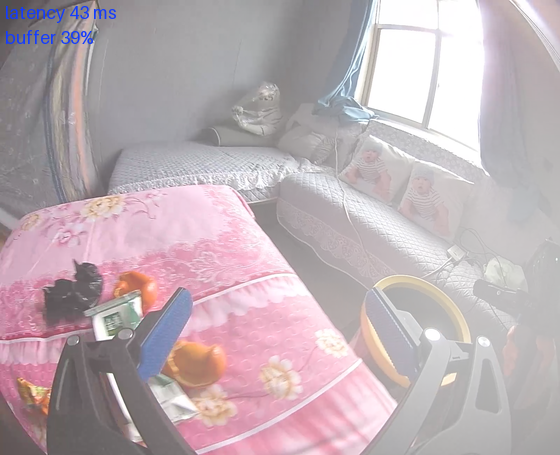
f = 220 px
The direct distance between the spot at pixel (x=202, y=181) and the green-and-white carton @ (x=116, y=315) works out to 890 millimeters.
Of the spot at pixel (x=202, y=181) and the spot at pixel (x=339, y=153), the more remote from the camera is the spot at pixel (x=339, y=153).
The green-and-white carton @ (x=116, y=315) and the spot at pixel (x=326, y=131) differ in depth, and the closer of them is the green-and-white carton @ (x=116, y=315).
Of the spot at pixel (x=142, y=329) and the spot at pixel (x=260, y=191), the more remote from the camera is the spot at pixel (x=260, y=191).
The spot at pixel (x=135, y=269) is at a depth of 286 millimeters.
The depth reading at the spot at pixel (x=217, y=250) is 358 millimeters.
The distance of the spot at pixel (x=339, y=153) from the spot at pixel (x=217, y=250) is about 1441 millimeters.
